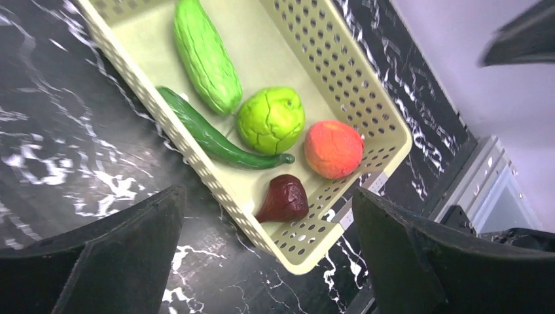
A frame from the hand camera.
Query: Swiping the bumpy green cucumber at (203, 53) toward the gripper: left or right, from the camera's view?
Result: right
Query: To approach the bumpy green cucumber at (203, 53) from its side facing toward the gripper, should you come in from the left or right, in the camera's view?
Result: right
